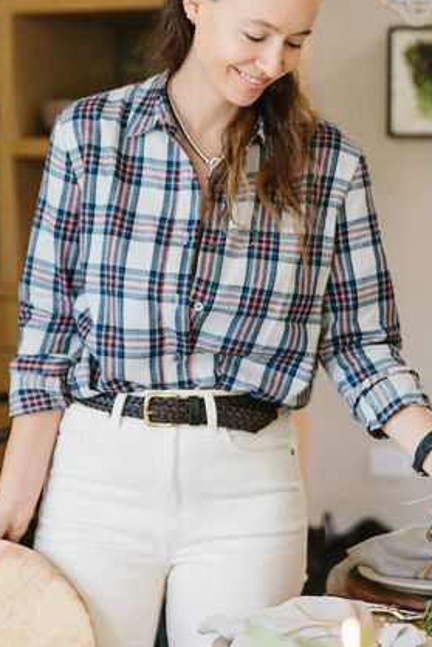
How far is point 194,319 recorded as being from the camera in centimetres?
204

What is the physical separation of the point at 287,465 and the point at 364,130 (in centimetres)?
233

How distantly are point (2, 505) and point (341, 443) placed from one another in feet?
7.98

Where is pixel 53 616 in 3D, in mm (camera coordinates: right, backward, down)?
(-190, -1891, 343)

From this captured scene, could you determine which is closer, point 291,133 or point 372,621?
point 372,621

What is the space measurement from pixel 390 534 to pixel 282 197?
476 mm

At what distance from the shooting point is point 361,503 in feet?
14.4

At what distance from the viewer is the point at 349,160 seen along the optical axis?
2.14 m

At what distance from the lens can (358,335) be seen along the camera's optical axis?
83.6 inches

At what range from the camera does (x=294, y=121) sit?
2106mm

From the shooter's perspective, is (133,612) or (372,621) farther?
(133,612)

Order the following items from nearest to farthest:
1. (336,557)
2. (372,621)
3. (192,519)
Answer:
(372,621), (192,519), (336,557)

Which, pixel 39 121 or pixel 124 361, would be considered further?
pixel 39 121

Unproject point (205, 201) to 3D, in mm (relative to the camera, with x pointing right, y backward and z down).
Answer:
(-14, -2082, -158)

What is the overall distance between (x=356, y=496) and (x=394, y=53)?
1.20 meters

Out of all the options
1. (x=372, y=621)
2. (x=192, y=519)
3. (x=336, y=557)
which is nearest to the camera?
(x=372, y=621)

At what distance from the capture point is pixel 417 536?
2.11 meters

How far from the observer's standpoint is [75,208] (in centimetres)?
208

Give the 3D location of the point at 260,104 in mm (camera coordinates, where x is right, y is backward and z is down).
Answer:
(59, -2118, -290)

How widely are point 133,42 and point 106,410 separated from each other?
2755 millimetres

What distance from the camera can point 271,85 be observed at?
2106 mm

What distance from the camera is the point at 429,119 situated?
4.19 m

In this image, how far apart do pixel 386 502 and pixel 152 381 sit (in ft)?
8.00
